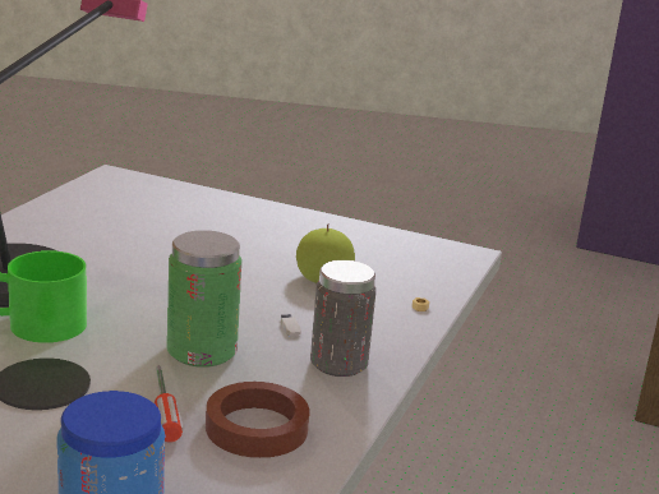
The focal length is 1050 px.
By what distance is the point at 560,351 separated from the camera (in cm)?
260.2

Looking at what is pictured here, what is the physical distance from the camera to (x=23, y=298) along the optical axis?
1.17m

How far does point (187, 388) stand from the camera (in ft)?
3.69

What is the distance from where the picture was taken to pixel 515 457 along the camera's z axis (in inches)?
84.92

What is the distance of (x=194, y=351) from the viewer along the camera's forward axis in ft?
3.79

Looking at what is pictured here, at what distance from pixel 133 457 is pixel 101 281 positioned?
0.54 metres

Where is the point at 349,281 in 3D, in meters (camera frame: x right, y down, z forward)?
(0.021, 0.037, 1.130)

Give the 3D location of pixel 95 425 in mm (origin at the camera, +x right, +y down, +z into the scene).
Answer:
(-190, 145, 847)

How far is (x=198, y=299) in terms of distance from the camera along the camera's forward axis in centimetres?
113.0

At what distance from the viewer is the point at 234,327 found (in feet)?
3.84

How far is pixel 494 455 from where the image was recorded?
215.9 cm

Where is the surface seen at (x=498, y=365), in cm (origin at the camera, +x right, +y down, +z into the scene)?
(40.1, 28.2, 251.0)

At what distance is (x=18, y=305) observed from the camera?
46.41 inches
